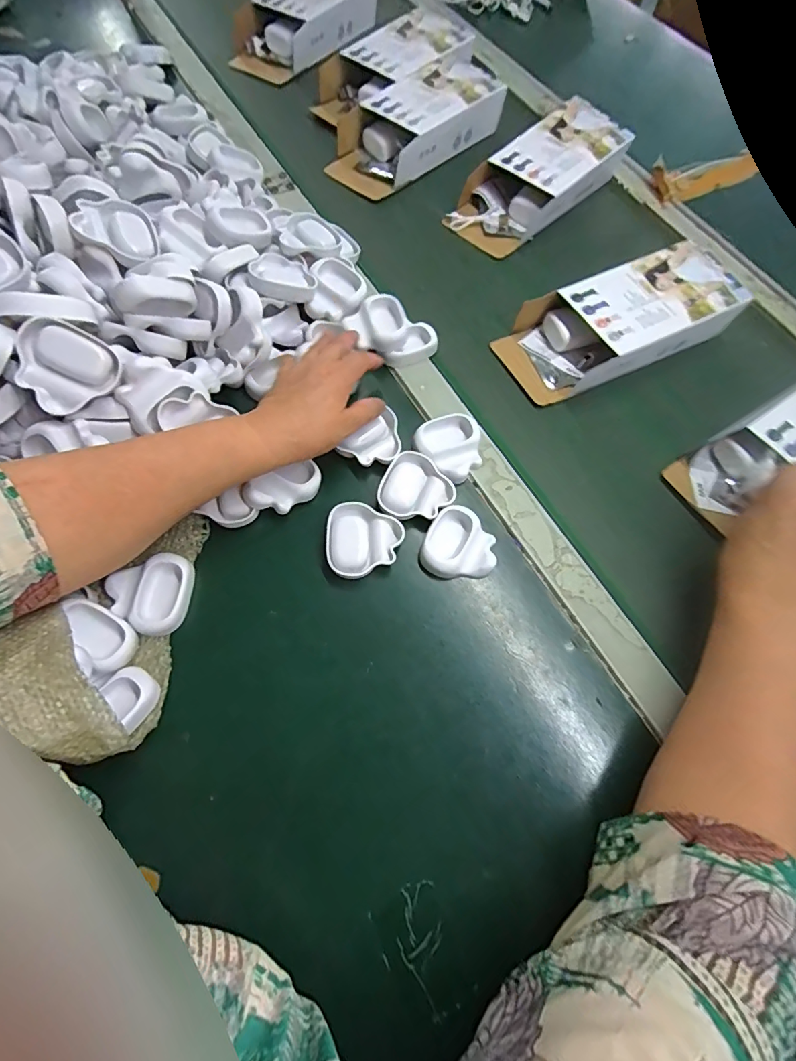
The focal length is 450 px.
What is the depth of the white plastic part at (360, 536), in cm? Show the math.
Endpoints: (325, 538), (404, 538)
Actual size ≈ 6.5 cm
Apparent size = 404 - 325 = 79 px
Distance from the camera = focal length × actual size / apparent size = 450 × 6.5 / 79 = 37.0 cm
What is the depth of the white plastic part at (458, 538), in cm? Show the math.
Endpoints: (419, 556), (496, 556)
Actual size ≈ 6.4 cm
Apparent size = 496 - 419 = 77 px
Distance from the camera = focal length × actual size / apparent size = 450 × 6.4 / 77 = 37.4 cm
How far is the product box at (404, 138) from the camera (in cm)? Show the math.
Endpoints: (327, 176), (494, 76)
Actual size ≈ 24.4 cm
Apparent size = √((494 - 327)² + (176 - 76)²) = 195 px
Distance from the camera = focal length × actual size / apparent size = 450 × 24.4 / 195 = 56.3 cm
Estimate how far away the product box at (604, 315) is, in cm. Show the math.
Endpoints: (504, 368), (732, 275)
Actual size ≈ 25.5 cm
Apparent size = √((732 - 504)² + (368 - 275)²) = 246 px
Distance from the camera = focal length × actual size / apparent size = 450 × 25.5 / 246 = 46.6 cm
